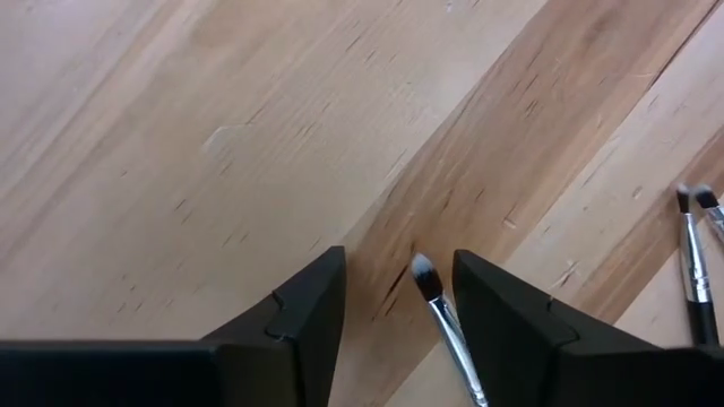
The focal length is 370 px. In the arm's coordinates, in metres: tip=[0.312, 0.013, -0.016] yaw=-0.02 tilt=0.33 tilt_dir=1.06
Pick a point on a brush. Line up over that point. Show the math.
Brush: at (425, 276)
Where the gripper would land: (398, 270)
Offset right in the picture ≈ 0.002 m
Offset up in the picture ≈ 0.003 m
Picture right, in the arm's axes = (cos(yaw), sin(yaw)) = (cos(-0.02), sin(-0.02)) = (1.000, -0.020)
Picture up, in the arm's axes = (-sin(yaw), cos(yaw)) = (0.020, 1.000)
Move = offset right × picture right + offset up × picture up = 0.002 × (1.000, -0.020) + 0.003 × (0.020, 1.000) = (0.002, 0.003) m
Target = tip + move = (0.312, 0.013) + (0.002, 0.003) = (0.314, 0.016) m
Distance to move = √(0.002² + 0.003²) = 0.004 m
Lined up to begin with (within 0.02 m)? 0.004 < 0.02, so yes
